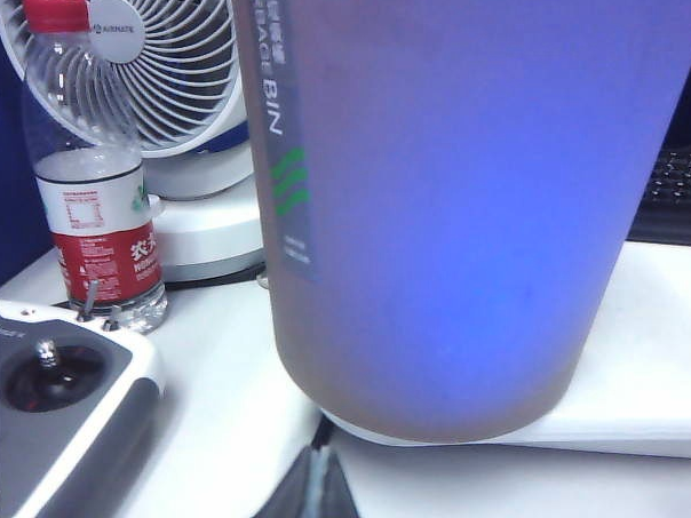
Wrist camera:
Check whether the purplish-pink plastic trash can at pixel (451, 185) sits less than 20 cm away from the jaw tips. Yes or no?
Yes
